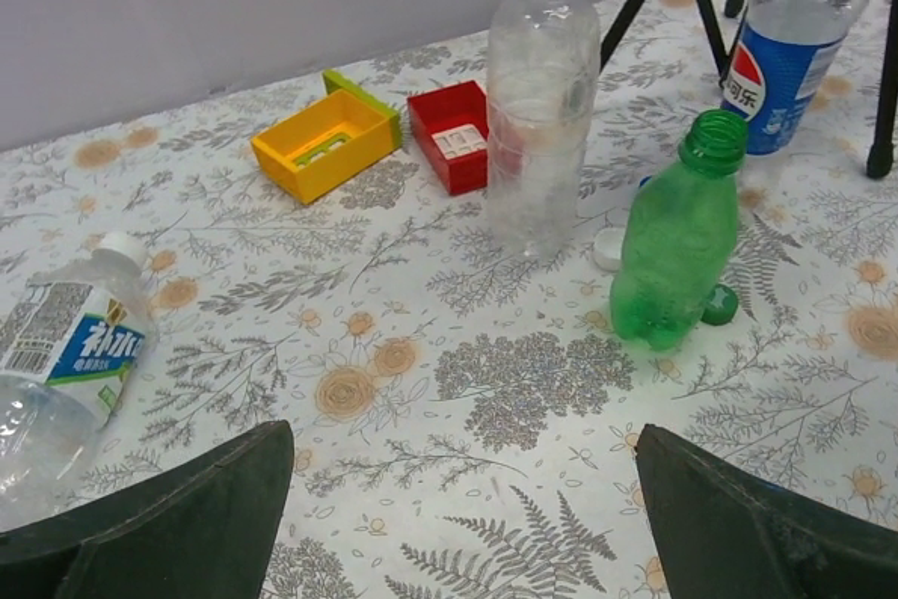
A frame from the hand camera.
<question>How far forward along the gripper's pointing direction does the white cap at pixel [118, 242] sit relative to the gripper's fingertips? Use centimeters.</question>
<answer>Estimated 24.0 cm.</answer>
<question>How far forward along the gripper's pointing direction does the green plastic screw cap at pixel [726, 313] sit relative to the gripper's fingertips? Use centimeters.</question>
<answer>Estimated 20.7 cm.</answer>
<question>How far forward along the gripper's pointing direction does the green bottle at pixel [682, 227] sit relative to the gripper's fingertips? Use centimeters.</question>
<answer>Estimated 17.1 cm.</answer>
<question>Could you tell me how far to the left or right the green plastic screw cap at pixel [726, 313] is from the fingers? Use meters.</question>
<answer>Close to 0.175 m to the right.</answer>
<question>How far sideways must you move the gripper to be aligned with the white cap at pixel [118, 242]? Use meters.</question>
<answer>About 0.242 m to the left.</answer>
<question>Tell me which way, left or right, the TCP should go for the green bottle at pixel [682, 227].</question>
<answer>Right.</answer>
